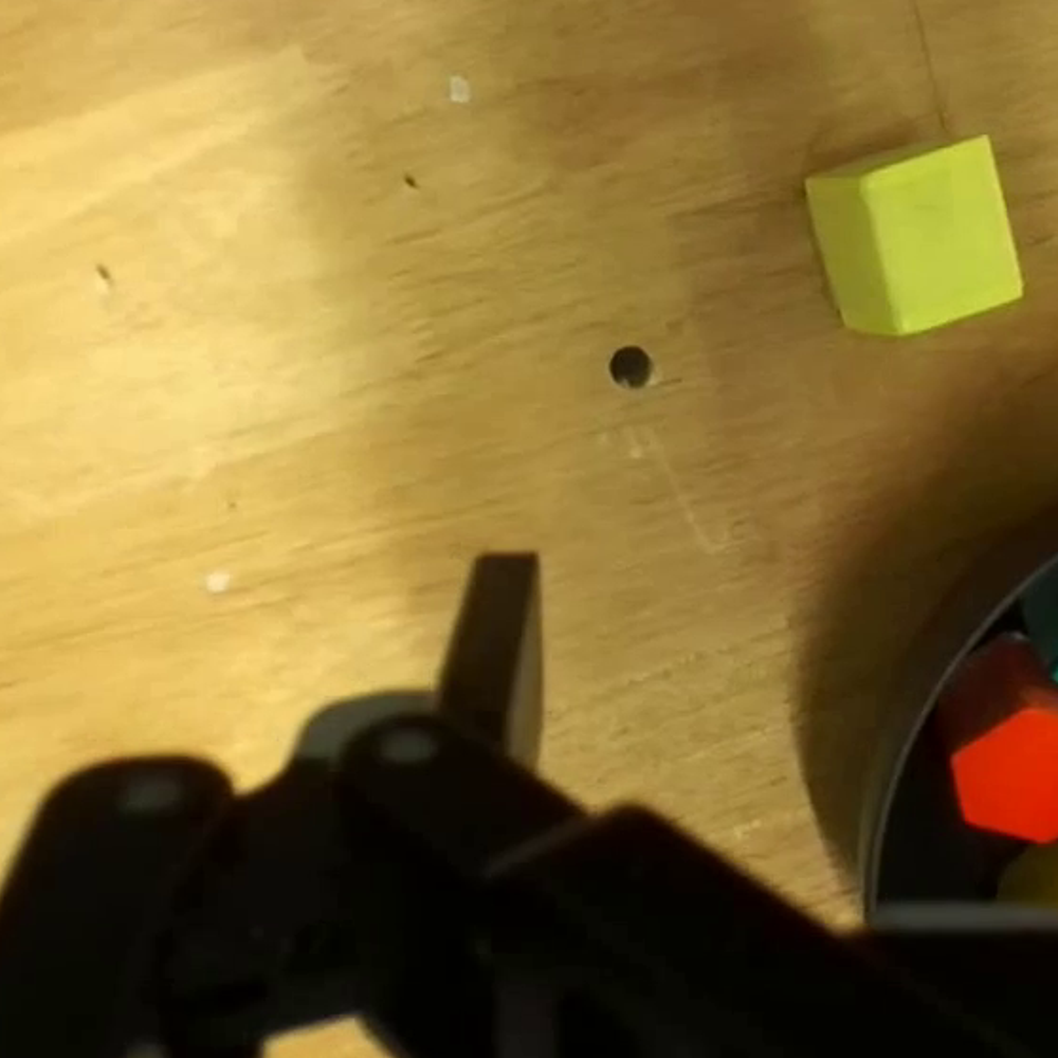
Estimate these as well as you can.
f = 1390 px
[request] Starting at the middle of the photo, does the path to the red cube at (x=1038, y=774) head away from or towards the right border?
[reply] towards
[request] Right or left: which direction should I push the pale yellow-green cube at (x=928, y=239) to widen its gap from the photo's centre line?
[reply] right
